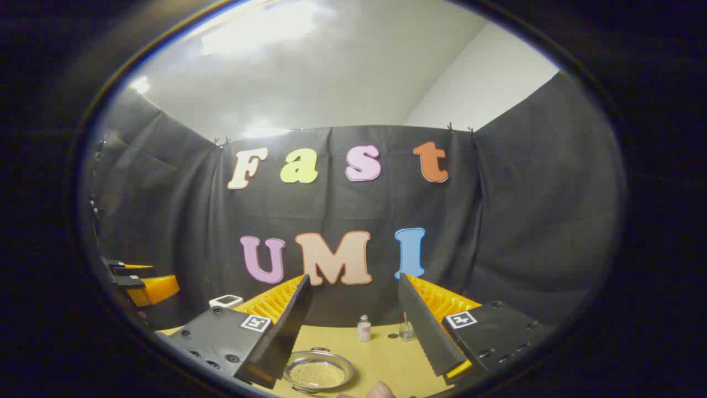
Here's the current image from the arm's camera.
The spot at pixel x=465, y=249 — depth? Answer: about 803mm
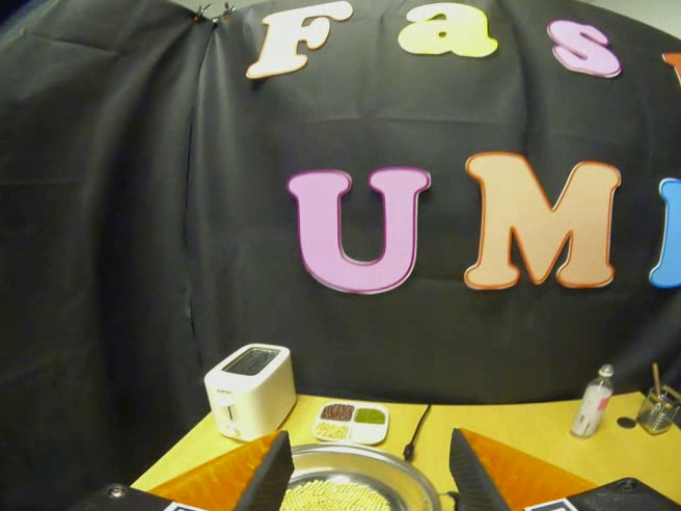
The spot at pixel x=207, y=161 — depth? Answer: about 758mm
